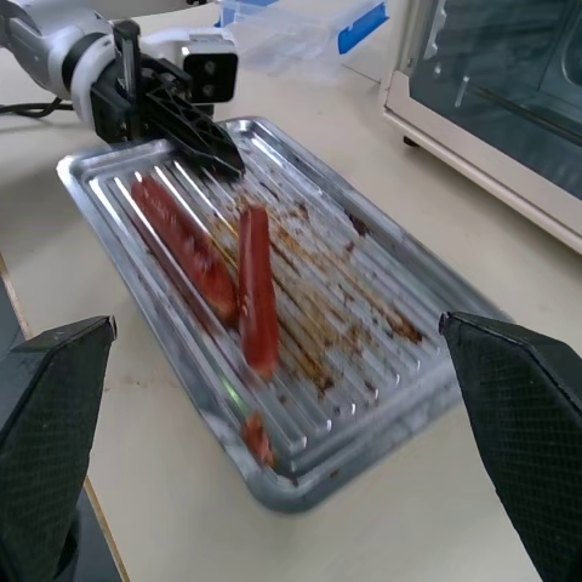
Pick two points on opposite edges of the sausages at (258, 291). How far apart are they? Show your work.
Physical span ≈ 1.7 cm
Endpoints: (239, 293), (274, 290)
Apparent span = √((274 − 239)² + (293 − 290)²) = 35 px
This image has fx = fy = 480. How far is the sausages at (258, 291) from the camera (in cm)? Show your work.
Distance from the camera = focal length × physical span / apparent span = 480 × 1.7 / 35 = 23.3 cm
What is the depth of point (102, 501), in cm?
20.3
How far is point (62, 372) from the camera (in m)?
0.074
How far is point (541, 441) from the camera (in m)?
0.068
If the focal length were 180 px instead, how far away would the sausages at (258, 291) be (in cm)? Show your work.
Distance from the camera = focal length × physical span / apparent span = 180 × 1.7 / 35 = 8.7 cm
